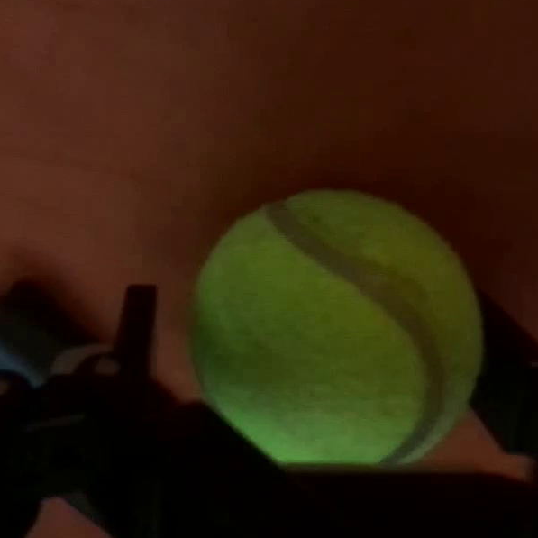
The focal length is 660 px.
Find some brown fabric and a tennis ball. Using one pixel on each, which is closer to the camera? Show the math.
Brown fabric: pixel (29, 91), depth: about 15.7 cm
Tennis ball: pixel (337, 339), depth: about 12.1 cm
Comparison: 12.1 < 15.7
Answer: tennis ball
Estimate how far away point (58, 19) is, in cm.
14.9
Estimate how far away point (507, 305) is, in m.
0.158
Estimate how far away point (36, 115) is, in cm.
15.9
